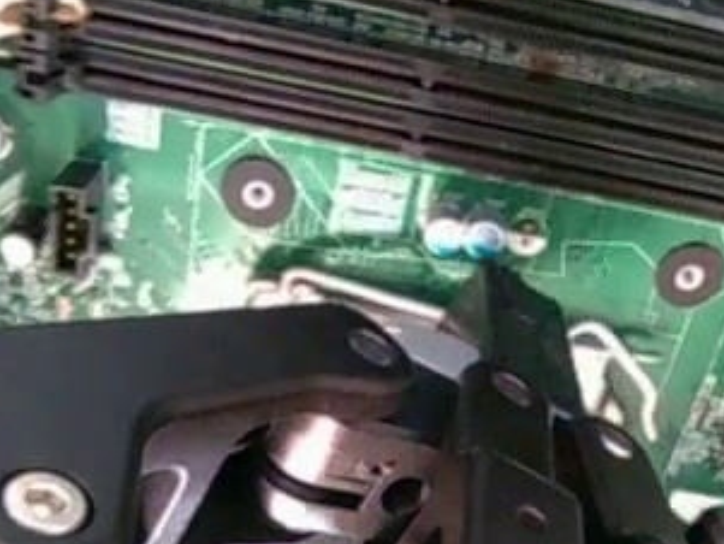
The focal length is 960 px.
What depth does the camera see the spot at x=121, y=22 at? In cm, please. 14.6 centimetres
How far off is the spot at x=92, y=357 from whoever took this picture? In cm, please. 9.1 centimetres
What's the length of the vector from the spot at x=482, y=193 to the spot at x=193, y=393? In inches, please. 3.2 inches
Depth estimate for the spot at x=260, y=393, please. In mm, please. 99 millimetres
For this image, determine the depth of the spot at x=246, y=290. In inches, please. 6.7 inches
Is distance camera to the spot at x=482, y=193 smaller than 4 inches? No
